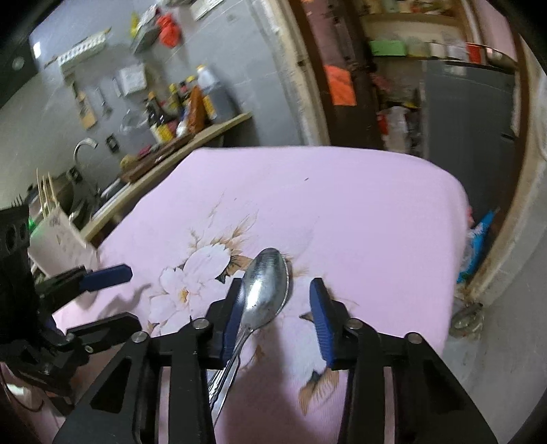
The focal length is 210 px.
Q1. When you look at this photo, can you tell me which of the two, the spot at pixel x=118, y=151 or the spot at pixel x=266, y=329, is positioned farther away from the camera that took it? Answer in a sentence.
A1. It would be the spot at pixel x=118, y=151.

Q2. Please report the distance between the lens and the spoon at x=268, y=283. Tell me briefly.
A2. Somewhere near 128 mm.

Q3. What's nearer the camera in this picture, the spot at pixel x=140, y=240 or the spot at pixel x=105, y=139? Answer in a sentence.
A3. The spot at pixel x=140, y=240 sits closer.

